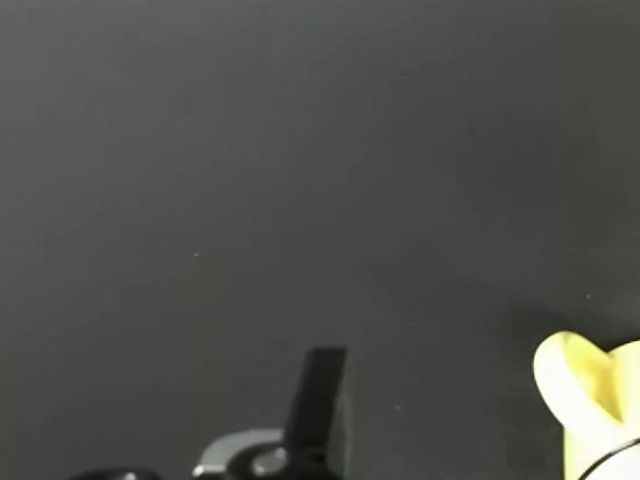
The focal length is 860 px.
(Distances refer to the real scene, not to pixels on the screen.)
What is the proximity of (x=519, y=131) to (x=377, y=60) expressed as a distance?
0.216 ft

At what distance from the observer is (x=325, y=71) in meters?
0.365

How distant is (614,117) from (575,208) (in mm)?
42

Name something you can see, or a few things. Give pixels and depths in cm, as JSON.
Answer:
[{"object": "handle", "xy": [567, 382], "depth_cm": 31.6}]

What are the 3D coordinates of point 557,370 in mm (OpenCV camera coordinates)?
(92, 51, 321)

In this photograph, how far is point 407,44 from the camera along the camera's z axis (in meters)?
0.353

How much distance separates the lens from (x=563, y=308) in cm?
37.9

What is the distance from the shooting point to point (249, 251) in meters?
0.405

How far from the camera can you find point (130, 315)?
1.421ft

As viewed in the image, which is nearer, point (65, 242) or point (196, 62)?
point (196, 62)

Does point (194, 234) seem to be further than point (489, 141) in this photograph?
Yes

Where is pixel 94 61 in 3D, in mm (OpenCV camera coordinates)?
(-96, -76, 387)

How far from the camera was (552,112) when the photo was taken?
349mm

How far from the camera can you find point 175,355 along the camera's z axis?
0.436 meters

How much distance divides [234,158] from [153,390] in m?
0.136

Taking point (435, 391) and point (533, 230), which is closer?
point (533, 230)

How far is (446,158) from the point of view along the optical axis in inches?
14.42

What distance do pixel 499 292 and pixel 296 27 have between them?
0.145 m
